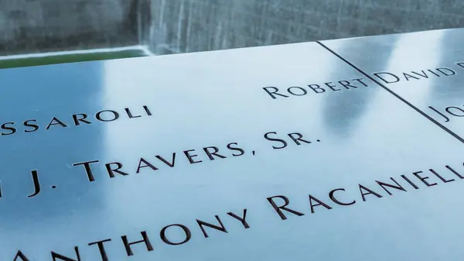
Q1. What's the distance to the engraved letter near x=283, y=207 from the camera position?
A1. 78.4 centimeters

